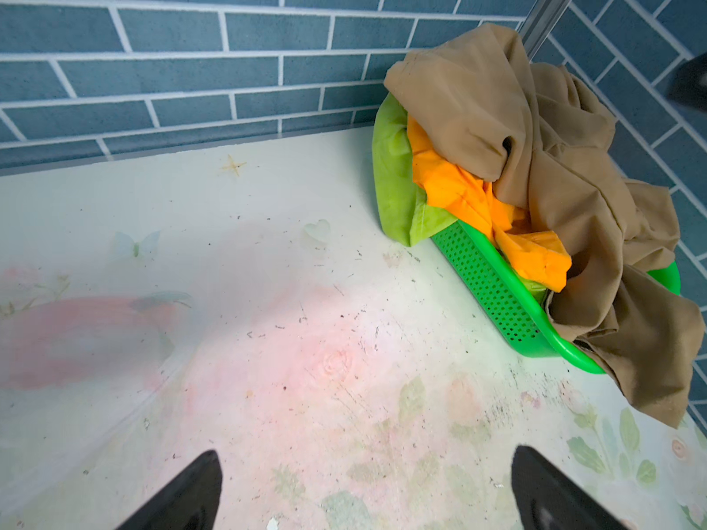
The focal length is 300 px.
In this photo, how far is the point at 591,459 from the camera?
1.090 feet

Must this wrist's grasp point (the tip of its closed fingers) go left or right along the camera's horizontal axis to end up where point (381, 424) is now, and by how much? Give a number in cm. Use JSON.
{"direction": "right", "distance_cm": 2.6}

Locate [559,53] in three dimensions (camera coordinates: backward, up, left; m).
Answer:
(-0.501, 0.325, -0.341)

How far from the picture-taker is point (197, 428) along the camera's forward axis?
0.864 feet

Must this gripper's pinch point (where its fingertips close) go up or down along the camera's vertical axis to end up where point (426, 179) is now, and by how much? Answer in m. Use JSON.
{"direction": "up", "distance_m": 0.132}

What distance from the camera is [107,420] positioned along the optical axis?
253 millimetres

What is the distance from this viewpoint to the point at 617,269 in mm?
272

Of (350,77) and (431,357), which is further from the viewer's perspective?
(350,77)

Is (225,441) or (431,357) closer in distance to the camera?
(225,441)

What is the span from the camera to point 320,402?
295 millimetres

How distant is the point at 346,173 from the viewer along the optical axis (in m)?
0.437

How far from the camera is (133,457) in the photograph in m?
0.245

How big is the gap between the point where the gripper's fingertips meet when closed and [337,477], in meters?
0.222

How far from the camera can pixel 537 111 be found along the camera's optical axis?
31.9 centimetres

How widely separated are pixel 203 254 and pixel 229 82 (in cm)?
20.0

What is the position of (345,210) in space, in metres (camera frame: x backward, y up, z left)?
(-0.409, 0.067, 0.010)

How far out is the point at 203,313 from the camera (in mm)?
309

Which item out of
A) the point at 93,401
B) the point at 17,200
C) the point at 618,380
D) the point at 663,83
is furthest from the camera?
the point at 663,83

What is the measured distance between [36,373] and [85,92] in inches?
10.23

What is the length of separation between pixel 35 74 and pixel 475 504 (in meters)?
0.574

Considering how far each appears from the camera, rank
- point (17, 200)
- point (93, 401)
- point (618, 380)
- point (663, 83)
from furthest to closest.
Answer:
point (663, 83) > point (17, 200) > point (618, 380) > point (93, 401)

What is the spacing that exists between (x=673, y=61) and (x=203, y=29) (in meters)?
0.574

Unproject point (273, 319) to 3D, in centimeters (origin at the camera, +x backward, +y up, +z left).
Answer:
(-32.2, -5.7, 8.6)

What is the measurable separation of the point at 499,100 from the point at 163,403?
0.416 meters

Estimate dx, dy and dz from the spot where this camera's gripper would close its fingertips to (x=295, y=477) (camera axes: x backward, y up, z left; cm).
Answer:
(-17.2, -12.5, 5.6)

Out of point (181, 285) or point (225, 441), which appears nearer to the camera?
point (225, 441)

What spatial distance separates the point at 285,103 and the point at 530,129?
31.4cm
